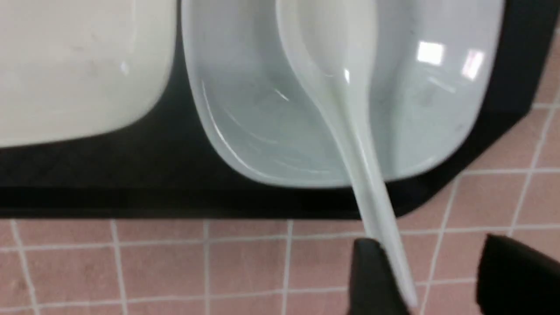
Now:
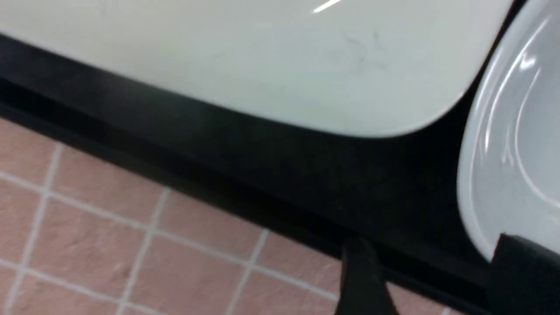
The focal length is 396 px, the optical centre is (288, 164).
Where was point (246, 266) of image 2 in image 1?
[112, 248]
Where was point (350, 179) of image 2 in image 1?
[157, 151]
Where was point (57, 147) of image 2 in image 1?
out of view
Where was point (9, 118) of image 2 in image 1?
out of view
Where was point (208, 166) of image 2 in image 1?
[29, 186]
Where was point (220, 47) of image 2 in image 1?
out of view
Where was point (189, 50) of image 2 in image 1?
out of view
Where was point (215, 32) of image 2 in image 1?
out of view
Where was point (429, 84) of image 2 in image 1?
[157, 57]
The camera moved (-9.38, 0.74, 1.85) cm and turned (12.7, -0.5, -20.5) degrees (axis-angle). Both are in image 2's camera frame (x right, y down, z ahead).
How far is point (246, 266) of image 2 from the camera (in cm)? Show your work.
Same point in image 1: (112, 248)
Lens distortion: small
With the camera's turn undone = (112, 248) rotated by (-12.7, 0.5, 20.5) degrees = (71, 271)
Parallax in x = 71 − 246 = -175 px
Pixels from centre = 71 − 288 = -217 px
Depth = (focal length × move right − pixels from centre × move ahead) ÷ parallax = (396 × (-9.38) − (-217) × 1.85) ÷ (-175) = (-3714.48 − (-401.45)) ÷ (-175) = -3313.03 ÷ (-175) = 18.9 cm
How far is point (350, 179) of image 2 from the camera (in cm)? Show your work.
Same point in image 1: (157, 151)
Lens distortion: small
With the camera's turn undone = (157, 151) rotated by (-12.7, 0.5, 20.5) degrees = (157, 193)
Parallax in x = 157 − 350 = -193 px
Pixels from centre = 157 − 288 = -131 px
Depth = (focal length × move right − pixels from centre × move ahead) ÷ parallax = (396 × (-9.38) − (-131) × 1.85) ÷ (-193) = (-3714.48 − (-242.35)) ÷ (-193) = -3472.13 ÷ (-193) = 18.0 cm
